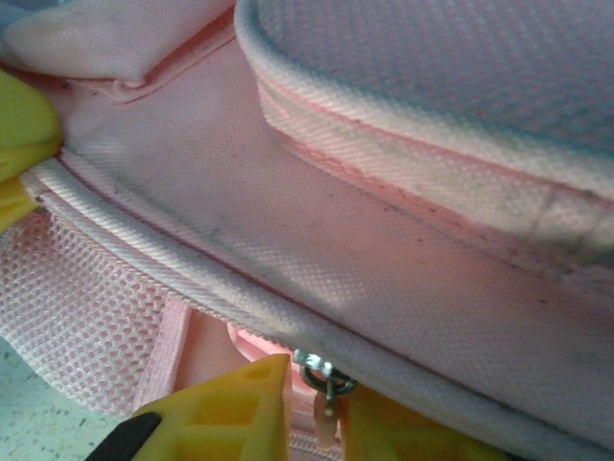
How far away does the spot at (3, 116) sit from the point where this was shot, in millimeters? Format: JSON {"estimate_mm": 73}
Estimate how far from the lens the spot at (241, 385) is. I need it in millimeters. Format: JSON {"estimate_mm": 73}
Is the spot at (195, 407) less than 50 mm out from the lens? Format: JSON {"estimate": false}
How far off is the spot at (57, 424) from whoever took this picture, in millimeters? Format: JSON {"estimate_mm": 190}
